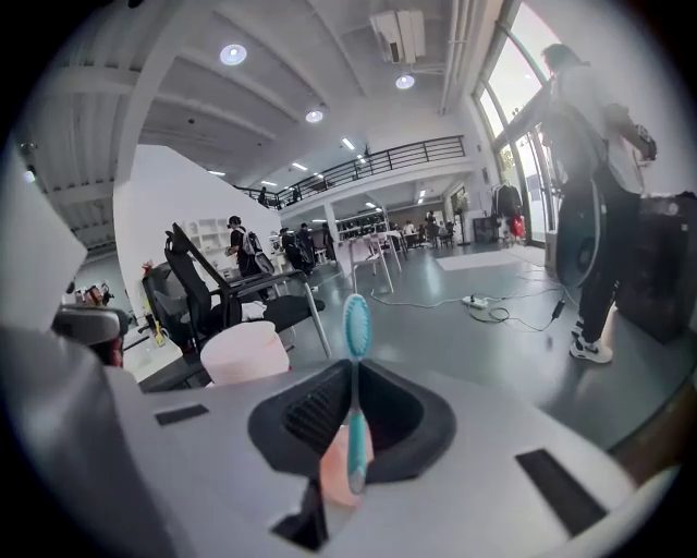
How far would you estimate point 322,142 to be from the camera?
4.569 meters

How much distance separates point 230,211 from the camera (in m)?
3.078

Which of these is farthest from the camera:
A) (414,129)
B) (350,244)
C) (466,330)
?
(414,129)

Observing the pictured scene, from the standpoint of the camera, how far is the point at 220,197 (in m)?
2.815

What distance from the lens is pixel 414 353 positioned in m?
0.955

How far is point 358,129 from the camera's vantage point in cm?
431.7

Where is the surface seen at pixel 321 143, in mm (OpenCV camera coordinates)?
(-1098, -4475, 4598)

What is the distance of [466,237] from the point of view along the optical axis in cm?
441.3

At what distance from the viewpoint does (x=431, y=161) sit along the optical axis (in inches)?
169.76

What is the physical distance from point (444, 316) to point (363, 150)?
19.144ft

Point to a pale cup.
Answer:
(260, 351)

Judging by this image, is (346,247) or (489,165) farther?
(489,165)

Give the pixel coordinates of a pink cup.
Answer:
(340,470)

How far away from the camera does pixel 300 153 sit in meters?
4.756

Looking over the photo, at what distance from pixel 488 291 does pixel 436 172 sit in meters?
4.707

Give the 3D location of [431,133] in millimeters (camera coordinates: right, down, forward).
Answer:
(2506, -4618, 4024)

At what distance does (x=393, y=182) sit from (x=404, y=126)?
1971 mm

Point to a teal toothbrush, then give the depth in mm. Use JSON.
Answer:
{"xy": [354, 398], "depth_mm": 96}

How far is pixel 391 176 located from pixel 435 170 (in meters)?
1.420

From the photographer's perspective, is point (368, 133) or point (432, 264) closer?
point (432, 264)
